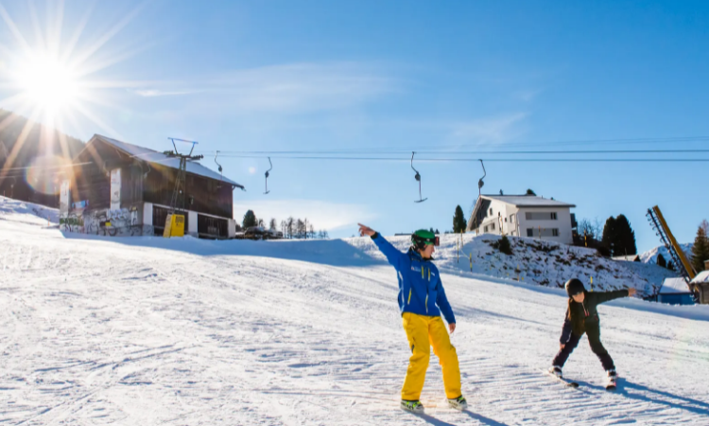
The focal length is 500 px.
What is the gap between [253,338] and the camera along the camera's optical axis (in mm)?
7254

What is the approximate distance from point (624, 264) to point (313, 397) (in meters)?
39.8

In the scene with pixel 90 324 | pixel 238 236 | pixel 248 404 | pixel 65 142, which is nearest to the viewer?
pixel 248 404

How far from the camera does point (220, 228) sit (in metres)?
40.4

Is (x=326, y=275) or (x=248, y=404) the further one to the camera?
(x=326, y=275)

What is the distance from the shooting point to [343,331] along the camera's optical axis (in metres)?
8.23

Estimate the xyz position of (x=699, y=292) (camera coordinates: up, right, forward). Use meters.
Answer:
(-4.78, 20.88, 30.33)

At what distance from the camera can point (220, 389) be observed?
4883 mm

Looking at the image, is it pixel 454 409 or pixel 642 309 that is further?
pixel 642 309

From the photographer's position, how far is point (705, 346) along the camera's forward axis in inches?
353

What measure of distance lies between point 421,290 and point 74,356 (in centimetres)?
420

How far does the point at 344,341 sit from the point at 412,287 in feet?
9.86

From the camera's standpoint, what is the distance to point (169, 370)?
546cm

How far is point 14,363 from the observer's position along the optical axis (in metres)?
5.49

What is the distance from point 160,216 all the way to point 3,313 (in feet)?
92.1

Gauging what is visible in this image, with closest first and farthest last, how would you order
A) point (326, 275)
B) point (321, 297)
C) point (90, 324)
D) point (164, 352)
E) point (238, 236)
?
point (164, 352) < point (90, 324) < point (321, 297) < point (326, 275) < point (238, 236)

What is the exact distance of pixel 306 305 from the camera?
433 inches

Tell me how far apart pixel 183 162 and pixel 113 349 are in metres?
29.3

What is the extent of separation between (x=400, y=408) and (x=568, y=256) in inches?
1324

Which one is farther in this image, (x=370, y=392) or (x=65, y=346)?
(x=65, y=346)

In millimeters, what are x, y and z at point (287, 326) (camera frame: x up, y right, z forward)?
(-1876, -1107, 8312)

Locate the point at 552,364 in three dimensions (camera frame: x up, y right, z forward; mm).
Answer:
(-1739, 2269, 5734)

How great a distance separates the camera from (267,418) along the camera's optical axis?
411 centimetres
